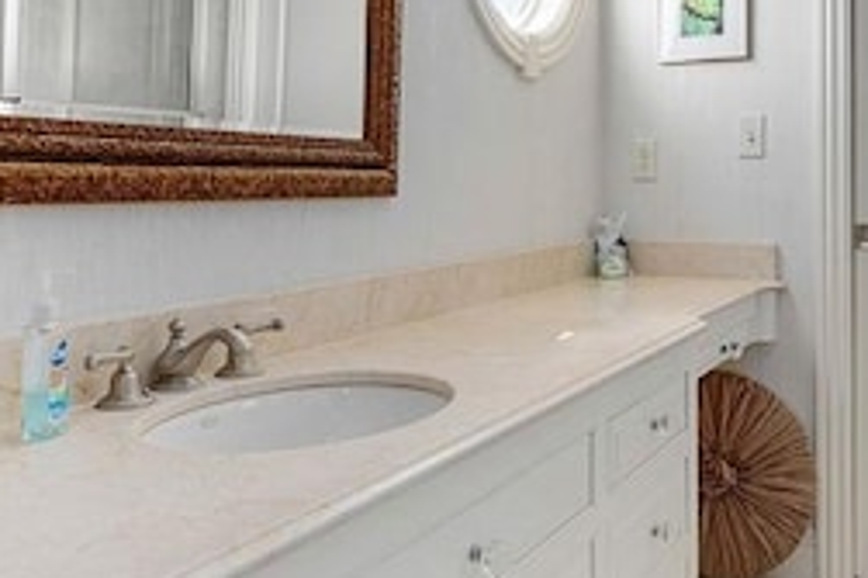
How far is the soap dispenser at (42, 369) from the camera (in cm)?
110.1
